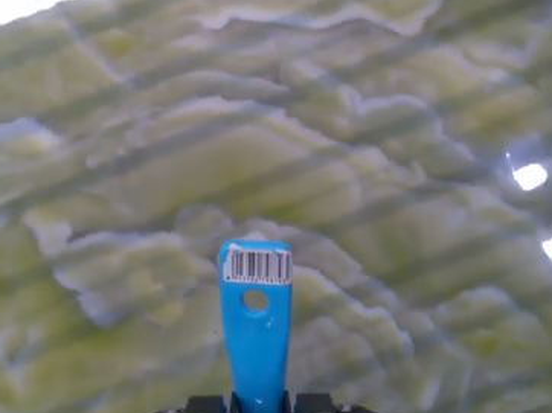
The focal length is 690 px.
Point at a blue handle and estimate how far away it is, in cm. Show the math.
Location: (253, 259)
Edges: (226, 333), (288, 333)
Apparent span = 288 - 226 = 62 px
True span ~ 1.4 cm
Depth = focal length * true span / apparent span = 690 * 1.4 / 62 = 15.6 cm
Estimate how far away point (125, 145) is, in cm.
39.7
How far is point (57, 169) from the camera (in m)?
0.398
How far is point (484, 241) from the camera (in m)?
0.392
